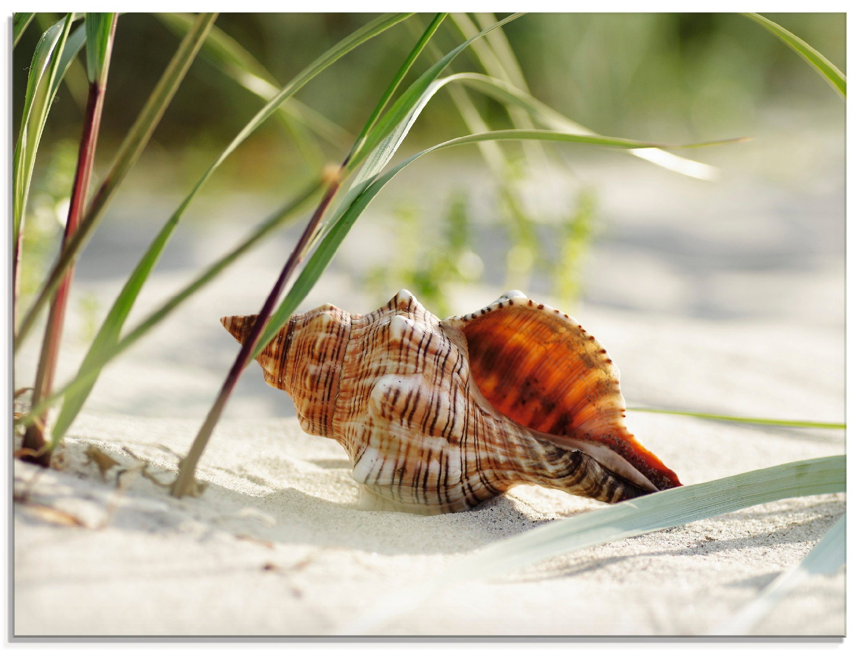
the blade of grass over sand at <617, 527> z distance from camera (millimetres):
203
the large conch shell longest dimension (millimetres):
109
distance from camera to the large conch shell (millimetres):
230
grip width for the large conch shell (millimetres):
52
